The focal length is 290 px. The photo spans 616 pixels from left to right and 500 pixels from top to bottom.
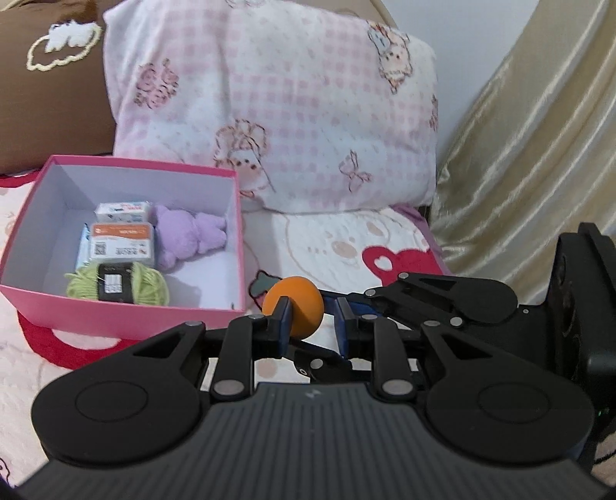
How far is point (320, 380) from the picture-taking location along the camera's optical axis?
5.24 inches

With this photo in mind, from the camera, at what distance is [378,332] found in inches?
3.55

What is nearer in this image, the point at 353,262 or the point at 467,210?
the point at 353,262

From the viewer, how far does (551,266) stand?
0.554m

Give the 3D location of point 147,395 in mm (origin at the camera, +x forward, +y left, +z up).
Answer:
(51, 38, -37)

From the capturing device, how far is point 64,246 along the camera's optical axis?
0.304 m

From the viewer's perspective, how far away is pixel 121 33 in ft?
0.899

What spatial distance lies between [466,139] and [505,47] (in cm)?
36.6

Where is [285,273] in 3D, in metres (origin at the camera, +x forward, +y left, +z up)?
(0.432, 0.039, -0.054)

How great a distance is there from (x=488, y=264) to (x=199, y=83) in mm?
832

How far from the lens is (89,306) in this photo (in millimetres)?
204

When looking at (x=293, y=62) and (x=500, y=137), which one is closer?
(x=293, y=62)

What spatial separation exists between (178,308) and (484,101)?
0.976 m

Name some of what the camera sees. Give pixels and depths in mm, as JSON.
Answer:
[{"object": "lilac plush", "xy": [185, 235], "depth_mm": 367}, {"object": "pink box", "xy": [116, 319], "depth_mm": 234}, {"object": "quilt", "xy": [327, 239], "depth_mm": 507}]

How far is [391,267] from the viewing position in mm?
515

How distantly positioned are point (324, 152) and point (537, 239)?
60.8 centimetres

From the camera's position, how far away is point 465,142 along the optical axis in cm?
81.3

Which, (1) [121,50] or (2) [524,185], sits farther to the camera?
(2) [524,185]
